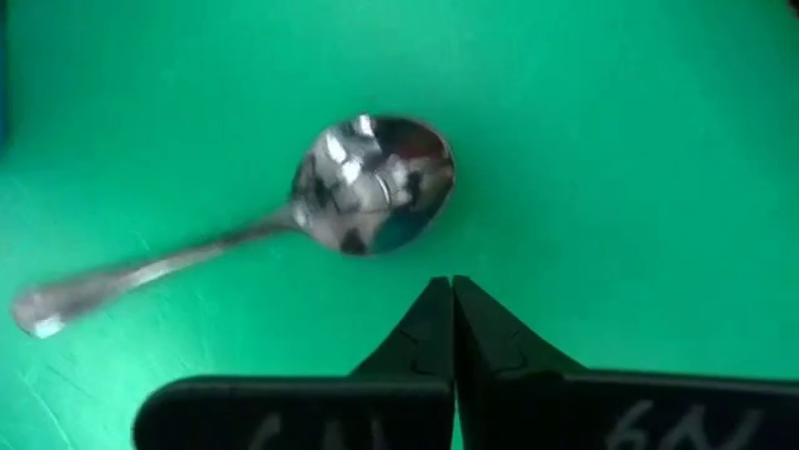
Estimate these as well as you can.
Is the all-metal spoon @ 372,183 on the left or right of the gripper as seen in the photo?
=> Left
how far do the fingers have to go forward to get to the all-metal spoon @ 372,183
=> Approx. 0.022 meters
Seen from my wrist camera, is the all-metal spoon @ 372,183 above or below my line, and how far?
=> 0.026 meters up
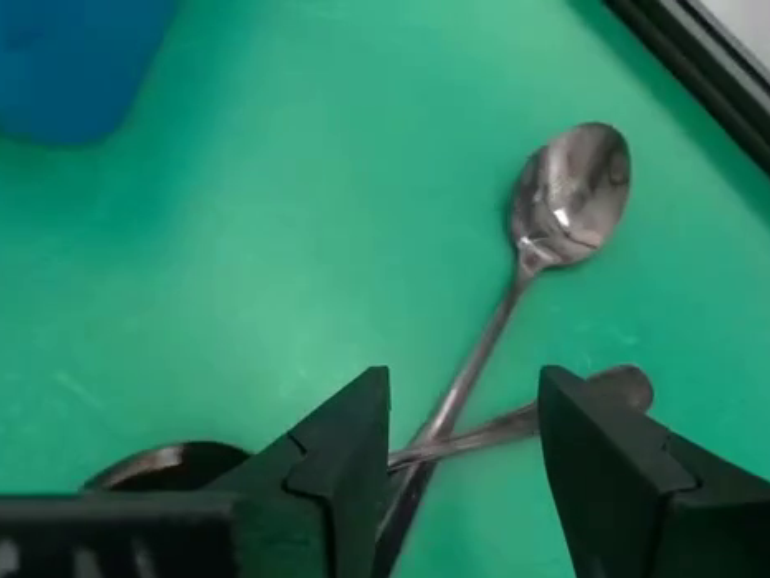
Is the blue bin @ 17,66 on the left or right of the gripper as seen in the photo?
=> Left
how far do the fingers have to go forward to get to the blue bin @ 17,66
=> Approx. 0.071 meters
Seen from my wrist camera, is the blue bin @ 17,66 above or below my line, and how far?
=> 0.065 meters up
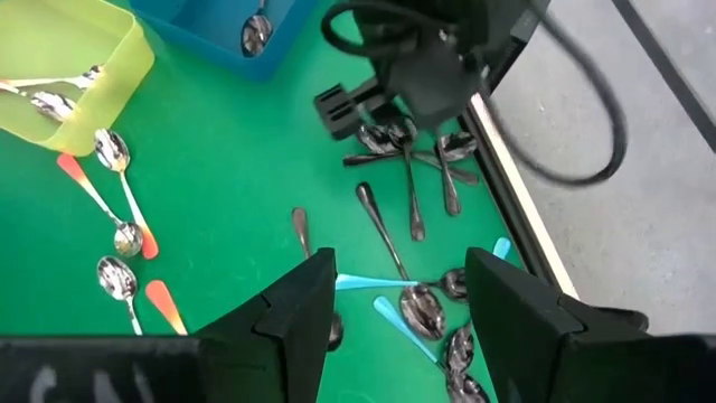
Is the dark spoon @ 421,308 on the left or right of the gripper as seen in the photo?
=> Right
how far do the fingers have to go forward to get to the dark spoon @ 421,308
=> Approx. 0.258 meters
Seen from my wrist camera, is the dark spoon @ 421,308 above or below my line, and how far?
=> 0.209 meters down
